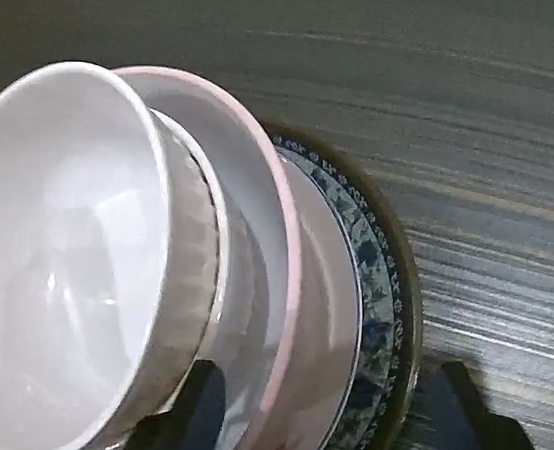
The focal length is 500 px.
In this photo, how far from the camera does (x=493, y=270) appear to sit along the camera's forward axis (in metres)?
0.206

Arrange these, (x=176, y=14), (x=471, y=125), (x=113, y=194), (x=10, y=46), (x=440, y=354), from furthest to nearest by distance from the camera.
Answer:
1. (x=10, y=46)
2. (x=176, y=14)
3. (x=471, y=125)
4. (x=440, y=354)
5. (x=113, y=194)

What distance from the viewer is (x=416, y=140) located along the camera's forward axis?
0.238 metres

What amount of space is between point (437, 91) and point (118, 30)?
24.1cm

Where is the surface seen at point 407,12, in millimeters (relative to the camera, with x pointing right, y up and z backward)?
(74, 125, -264)

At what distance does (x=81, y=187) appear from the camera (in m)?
0.174

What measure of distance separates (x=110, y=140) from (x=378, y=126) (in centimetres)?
13.9

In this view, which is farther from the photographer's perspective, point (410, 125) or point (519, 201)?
point (410, 125)

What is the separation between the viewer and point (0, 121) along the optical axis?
15.9 cm

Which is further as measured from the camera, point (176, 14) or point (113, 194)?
point (176, 14)

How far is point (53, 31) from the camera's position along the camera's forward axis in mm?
378

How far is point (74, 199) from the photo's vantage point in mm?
176

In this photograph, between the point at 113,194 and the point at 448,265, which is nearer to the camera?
the point at 113,194

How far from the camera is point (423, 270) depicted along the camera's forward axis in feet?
0.713

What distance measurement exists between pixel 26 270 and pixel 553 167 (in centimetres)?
23.6

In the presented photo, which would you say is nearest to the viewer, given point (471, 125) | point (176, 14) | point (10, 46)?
point (471, 125)

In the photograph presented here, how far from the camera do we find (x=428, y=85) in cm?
24.5

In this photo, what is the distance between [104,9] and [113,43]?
4.9 cm

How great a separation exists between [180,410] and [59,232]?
4.24 inches

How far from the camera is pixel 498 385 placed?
0.626 ft

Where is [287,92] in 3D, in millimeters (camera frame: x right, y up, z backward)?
(5, 75, -272)

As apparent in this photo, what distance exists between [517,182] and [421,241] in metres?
0.055

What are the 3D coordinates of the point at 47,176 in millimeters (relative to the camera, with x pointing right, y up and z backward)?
(-87, 19, -173)
